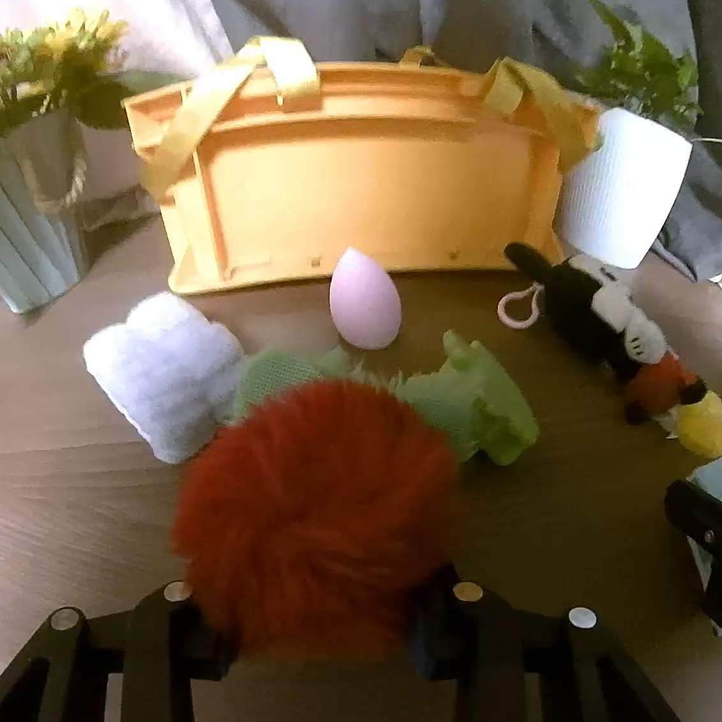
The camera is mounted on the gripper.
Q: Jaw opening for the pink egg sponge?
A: I'd estimate 3.7 cm.
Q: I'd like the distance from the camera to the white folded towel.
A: That's 14.3 cm.
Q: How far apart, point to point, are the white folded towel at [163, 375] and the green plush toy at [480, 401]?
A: ~11.9 cm
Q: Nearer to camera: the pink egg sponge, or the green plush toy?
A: It looks like the green plush toy is nearer.
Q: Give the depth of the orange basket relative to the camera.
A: The depth is 20.1 cm.
